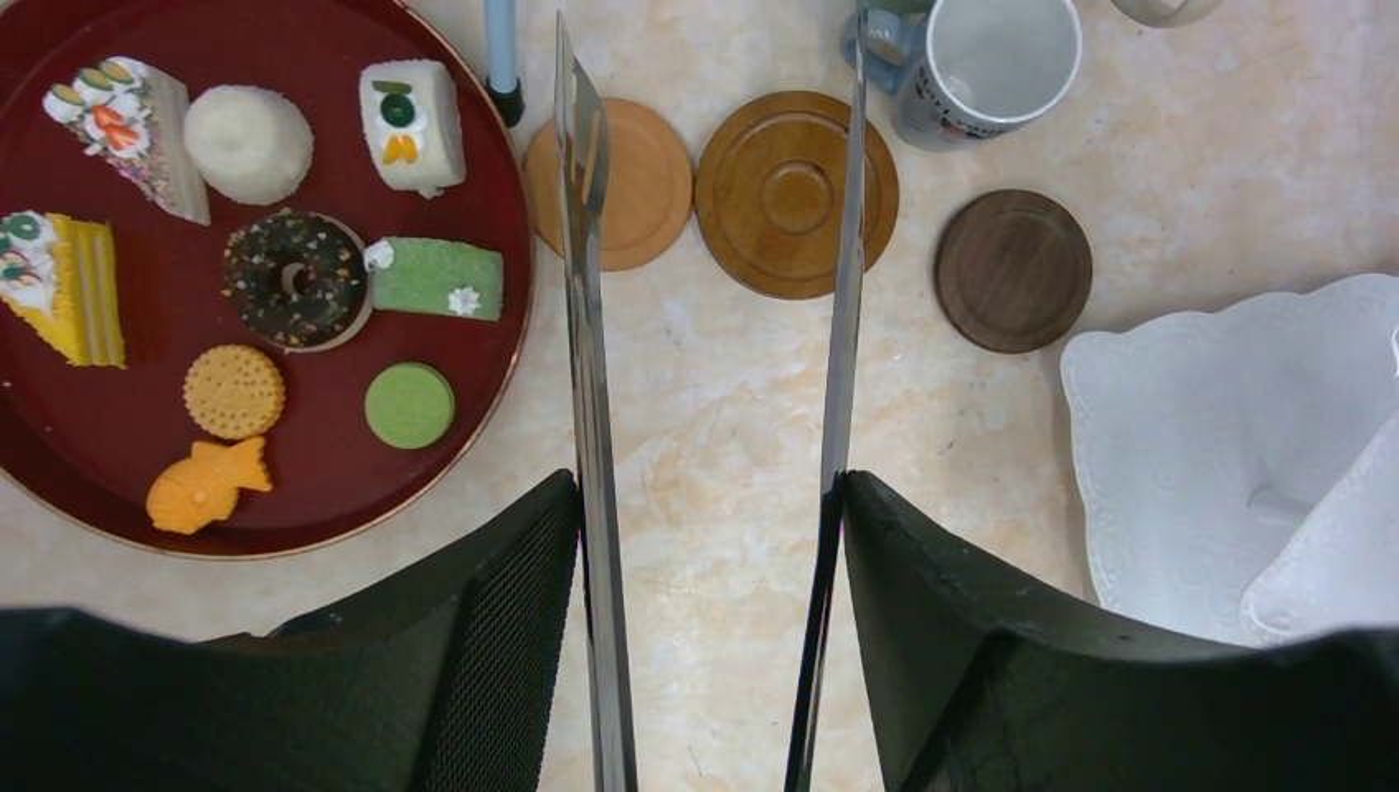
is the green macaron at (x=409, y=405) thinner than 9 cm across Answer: yes
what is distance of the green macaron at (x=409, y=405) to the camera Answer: 36.9 cm
